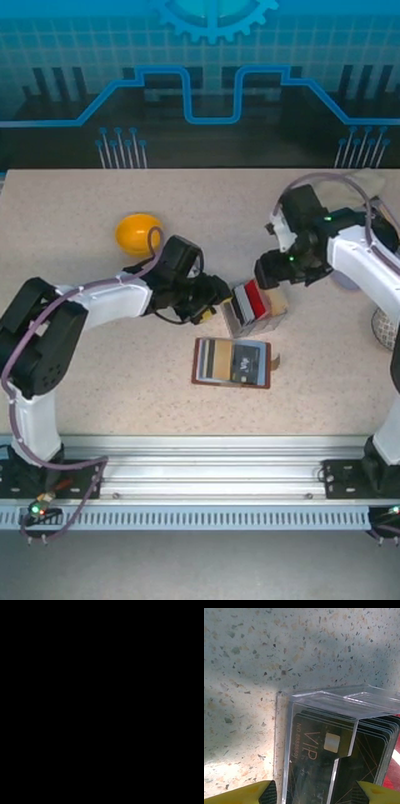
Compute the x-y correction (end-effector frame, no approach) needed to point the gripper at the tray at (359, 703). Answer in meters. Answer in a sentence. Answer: Depth aside, aligning with the tray at (359, 703) needs a move of 0.028 meters right and 0.030 meters up.
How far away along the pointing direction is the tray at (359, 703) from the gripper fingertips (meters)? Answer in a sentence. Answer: Counting only the direction the gripper points, the tray at (359, 703) is ahead of the jaw tips by 0.043 meters.
